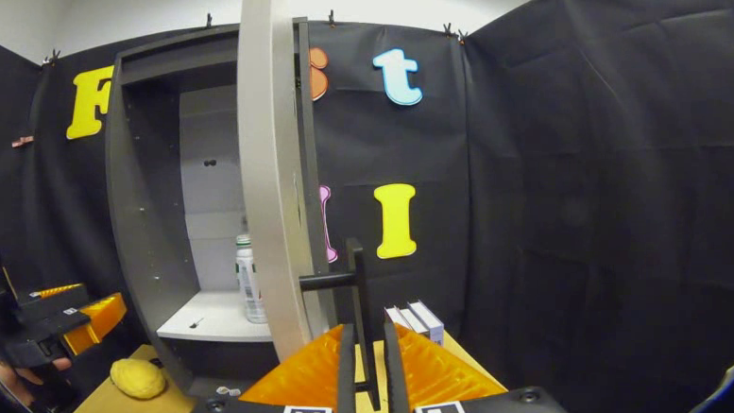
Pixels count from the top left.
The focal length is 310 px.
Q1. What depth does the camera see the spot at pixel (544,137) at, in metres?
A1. 0.786 metres.

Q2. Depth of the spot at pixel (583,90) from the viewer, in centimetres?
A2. 62.1 centimetres.

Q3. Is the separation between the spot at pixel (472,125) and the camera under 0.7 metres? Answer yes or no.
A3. No.

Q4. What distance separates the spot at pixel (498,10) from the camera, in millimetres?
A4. 1104 millimetres.

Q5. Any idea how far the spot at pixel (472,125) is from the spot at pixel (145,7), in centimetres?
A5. 143.9 centimetres.

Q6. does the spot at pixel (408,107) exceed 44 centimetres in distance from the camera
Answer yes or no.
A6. Yes.

